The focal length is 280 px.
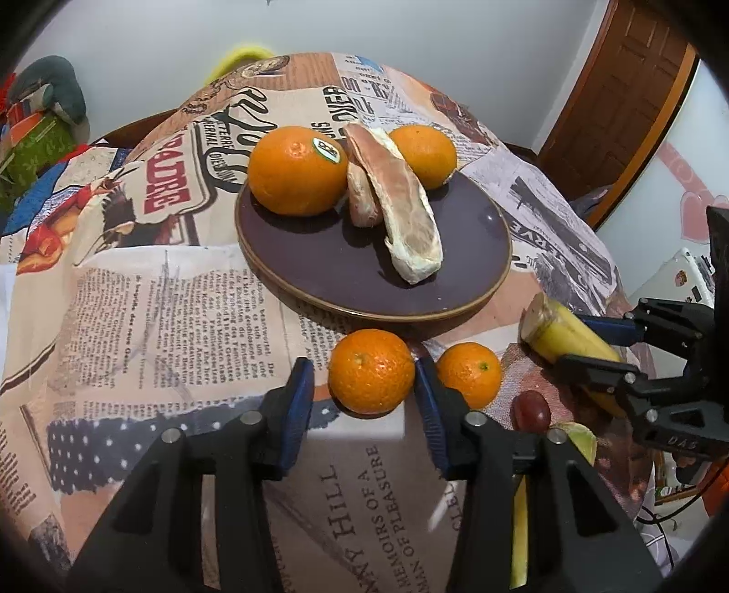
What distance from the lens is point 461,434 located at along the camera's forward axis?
72 millimetres

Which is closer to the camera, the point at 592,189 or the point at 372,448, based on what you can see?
the point at 372,448

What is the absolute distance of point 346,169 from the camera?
0.154 meters

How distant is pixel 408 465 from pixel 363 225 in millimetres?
130

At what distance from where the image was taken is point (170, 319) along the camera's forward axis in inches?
4.77

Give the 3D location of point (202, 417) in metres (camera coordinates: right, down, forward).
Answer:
(-0.071, 0.053, 0.098)

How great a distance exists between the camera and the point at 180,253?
0.142 meters

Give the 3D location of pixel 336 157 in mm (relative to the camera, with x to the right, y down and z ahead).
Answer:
(-17, -79, 149)

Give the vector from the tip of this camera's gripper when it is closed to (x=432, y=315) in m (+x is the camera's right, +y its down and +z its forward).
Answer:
(0.033, -0.024, 0.003)

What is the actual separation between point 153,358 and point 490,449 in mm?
145

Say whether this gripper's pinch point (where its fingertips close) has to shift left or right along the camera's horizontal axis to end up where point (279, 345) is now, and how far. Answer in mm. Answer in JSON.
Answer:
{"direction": "left", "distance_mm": 41}

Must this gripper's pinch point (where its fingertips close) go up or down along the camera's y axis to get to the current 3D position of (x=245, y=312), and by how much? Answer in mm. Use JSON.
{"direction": "up", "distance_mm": 25}

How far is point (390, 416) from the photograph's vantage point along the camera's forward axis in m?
0.119

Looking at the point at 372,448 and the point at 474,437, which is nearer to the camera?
the point at 474,437

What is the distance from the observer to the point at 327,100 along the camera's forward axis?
0.330 meters

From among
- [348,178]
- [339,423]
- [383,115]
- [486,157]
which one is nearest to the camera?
[339,423]

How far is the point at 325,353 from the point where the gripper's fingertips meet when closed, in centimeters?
2.0

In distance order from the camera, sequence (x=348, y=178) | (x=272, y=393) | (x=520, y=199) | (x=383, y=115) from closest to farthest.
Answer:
(x=272, y=393), (x=348, y=178), (x=520, y=199), (x=383, y=115)

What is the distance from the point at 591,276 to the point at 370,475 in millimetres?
305

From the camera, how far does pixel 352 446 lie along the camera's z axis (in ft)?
0.351

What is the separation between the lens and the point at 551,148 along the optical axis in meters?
1.603

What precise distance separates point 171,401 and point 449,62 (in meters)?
1.774

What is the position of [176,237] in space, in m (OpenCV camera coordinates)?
(-0.120, -0.036, 0.146)

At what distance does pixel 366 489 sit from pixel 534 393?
0.317 ft

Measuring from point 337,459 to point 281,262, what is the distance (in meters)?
0.101

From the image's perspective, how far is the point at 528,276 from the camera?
0.609ft
